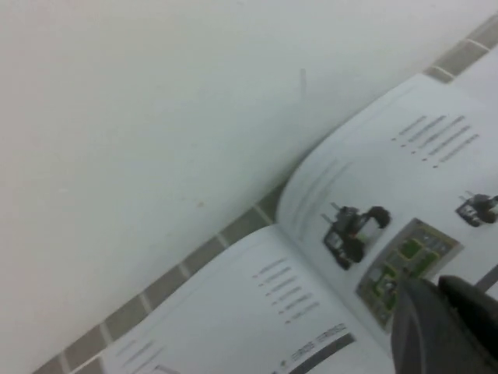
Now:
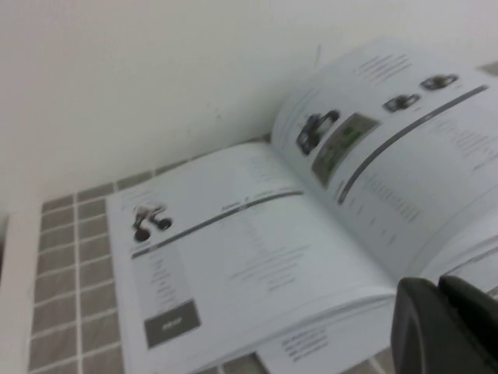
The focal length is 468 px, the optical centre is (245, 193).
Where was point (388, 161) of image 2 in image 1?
hidden
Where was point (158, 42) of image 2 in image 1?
[104, 180]
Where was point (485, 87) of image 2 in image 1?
out of view
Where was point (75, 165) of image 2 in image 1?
[49, 335]
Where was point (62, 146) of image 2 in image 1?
[24, 328]
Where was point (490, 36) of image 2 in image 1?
out of view
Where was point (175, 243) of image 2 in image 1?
out of view
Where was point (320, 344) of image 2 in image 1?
out of view
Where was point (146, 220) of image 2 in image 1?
out of view
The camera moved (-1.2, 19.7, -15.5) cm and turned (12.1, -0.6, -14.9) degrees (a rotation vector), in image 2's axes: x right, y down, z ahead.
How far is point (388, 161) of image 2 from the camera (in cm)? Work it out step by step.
In image 1: hidden, so can't triangulate
Estimated depth ≈ 42.6 cm
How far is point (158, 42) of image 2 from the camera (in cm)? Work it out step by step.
In image 1: (104, 180)
Lens distortion: small
With the camera's turn undone = (104, 180) rotated by (-12.1, 0.6, 14.9) degrees = (103, 243)
Shift in y = 243 - 42 = 201 px
Pixels from centre = 243 - 193 = 50 px
Depth = (focal length · move down - pixels from centre · move ahead) / shift = (468 · 19.7 - 50 · (-15.5)) / 201 = (9219.6 - (-775)) / 201 = 9994.6 / 201 = 49.7 cm
